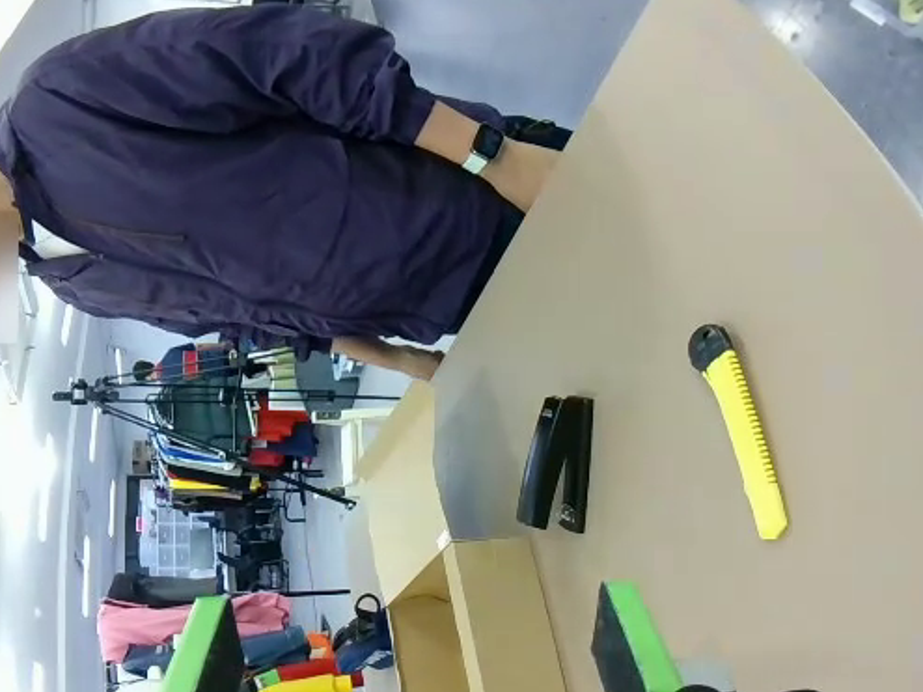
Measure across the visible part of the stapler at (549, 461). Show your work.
Actual size ≈ 5.4 cm
Edges: (526, 459), (587, 465)
Size in the image = √((587 - 526)² + (465 - 459)²) = 61 px
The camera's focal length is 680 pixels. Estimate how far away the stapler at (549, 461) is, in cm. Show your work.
Distance from the camera = focal length · actual size / size in the image = 680 · 5.4 / 61 = 60.2 cm
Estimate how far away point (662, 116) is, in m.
0.46
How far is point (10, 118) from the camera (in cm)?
62.2
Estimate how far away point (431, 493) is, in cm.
69.6
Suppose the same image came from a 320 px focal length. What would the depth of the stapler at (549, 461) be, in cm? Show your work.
Distance from the camera = focal length · actual size / size in the image = 320 · 5.4 / 61 = 28.3 cm
